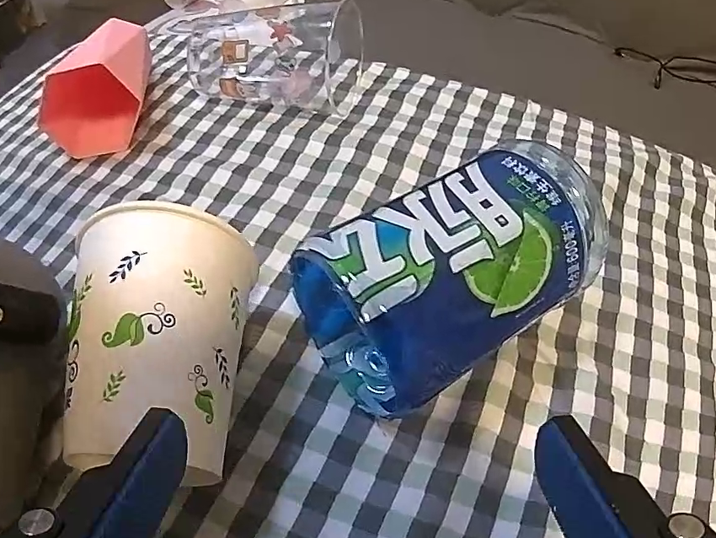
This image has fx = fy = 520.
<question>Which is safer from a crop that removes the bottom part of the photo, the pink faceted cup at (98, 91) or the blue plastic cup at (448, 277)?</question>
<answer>the pink faceted cup</answer>
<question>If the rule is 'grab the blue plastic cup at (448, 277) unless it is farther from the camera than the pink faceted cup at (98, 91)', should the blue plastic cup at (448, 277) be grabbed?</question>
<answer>yes</answer>
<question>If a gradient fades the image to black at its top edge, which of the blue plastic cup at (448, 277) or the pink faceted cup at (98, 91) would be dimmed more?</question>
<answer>the pink faceted cup</answer>
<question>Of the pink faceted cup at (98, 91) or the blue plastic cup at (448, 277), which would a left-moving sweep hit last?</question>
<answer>the pink faceted cup</answer>
